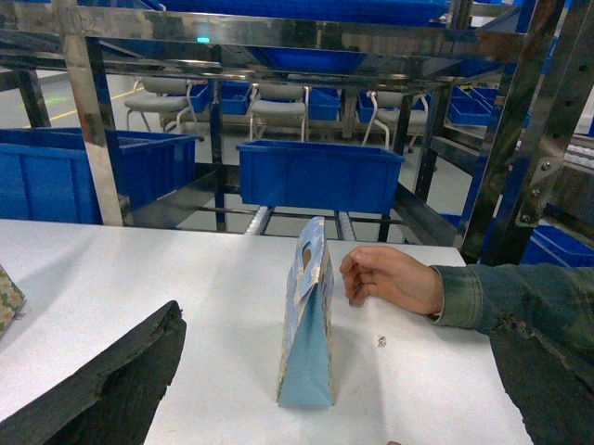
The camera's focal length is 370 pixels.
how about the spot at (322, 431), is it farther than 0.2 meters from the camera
Yes.
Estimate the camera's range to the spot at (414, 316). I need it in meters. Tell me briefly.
Maybe 0.479 meters.
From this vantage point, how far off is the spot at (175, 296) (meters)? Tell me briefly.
Depth: 0.508 meters.
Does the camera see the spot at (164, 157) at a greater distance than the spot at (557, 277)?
Yes.
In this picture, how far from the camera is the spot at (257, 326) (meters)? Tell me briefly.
Depth: 0.461 meters.
